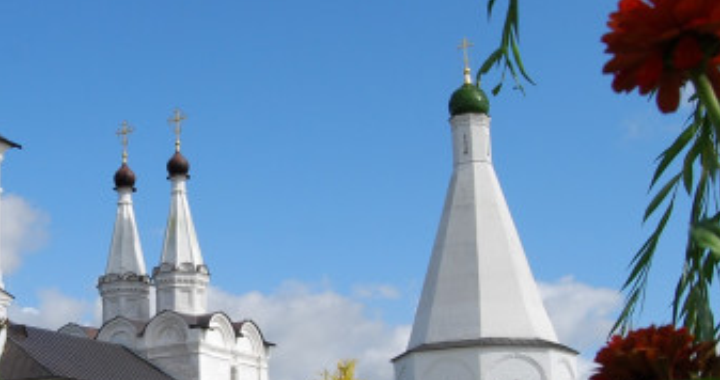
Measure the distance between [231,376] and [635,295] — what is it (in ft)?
109

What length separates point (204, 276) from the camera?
125ft

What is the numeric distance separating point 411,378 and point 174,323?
721cm

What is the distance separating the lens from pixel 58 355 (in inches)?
1228

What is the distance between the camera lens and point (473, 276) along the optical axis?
34487 mm

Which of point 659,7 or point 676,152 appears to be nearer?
point 659,7

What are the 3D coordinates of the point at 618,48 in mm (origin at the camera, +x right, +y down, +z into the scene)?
(302, -166, 1446)

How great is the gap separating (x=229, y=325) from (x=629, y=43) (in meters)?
35.8

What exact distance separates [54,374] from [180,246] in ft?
32.4

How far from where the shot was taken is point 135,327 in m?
36.5

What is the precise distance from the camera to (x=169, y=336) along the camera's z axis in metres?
35.8

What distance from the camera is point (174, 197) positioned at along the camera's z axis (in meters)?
39.6

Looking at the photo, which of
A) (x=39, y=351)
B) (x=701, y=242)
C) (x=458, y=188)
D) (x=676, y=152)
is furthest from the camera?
(x=458, y=188)

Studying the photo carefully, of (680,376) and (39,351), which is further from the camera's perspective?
(39,351)

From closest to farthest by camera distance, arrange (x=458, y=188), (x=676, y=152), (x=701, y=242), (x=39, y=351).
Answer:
1. (x=701, y=242)
2. (x=676, y=152)
3. (x=39, y=351)
4. (x=458, y=188)

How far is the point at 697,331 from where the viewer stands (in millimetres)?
3835

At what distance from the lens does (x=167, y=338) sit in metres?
35.8

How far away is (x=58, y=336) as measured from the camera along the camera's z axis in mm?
32861

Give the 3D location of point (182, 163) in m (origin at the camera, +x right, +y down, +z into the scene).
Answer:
(-5.88, -0.88, 40.28)

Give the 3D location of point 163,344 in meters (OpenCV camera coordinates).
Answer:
(-5.83, 4.59, 35.85)

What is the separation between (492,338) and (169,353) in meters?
9.50

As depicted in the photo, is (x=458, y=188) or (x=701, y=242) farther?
(x=458, y=188)

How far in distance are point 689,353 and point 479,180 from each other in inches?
1366
